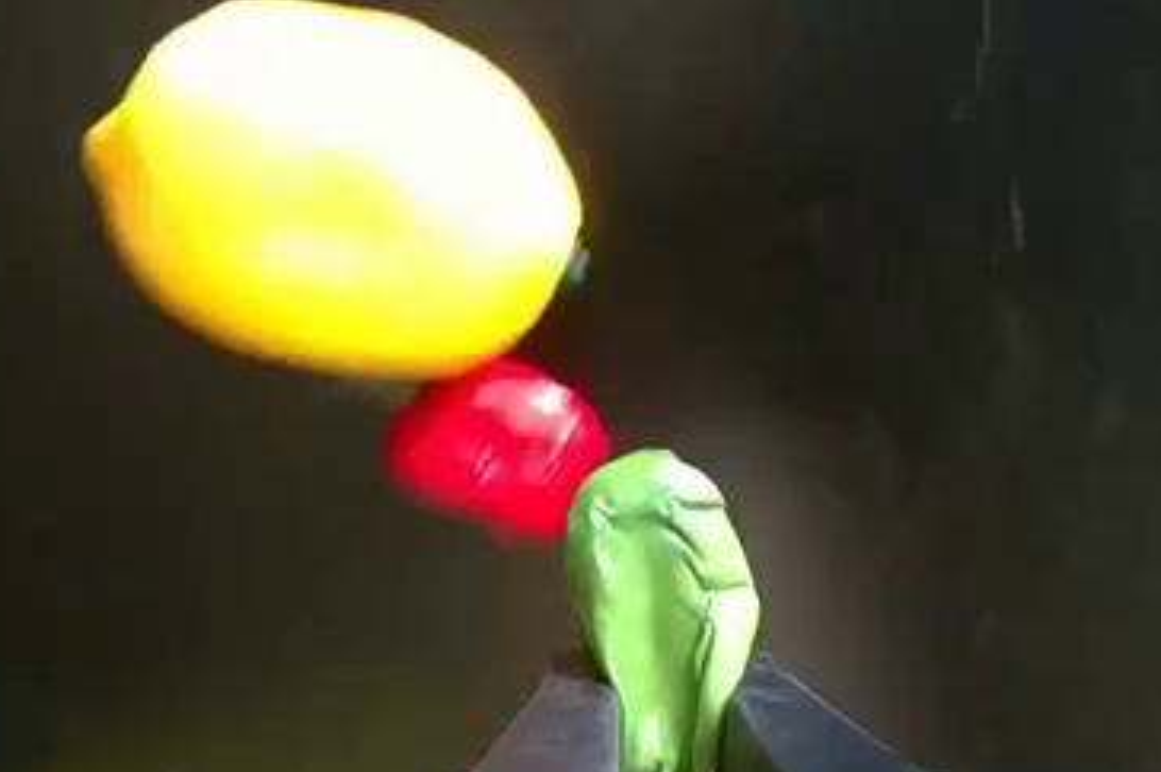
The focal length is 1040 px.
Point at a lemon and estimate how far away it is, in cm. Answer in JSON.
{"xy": [333, 183], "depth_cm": 13.6}
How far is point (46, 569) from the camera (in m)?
0.204
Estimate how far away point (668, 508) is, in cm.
10.6
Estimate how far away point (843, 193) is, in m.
0.171
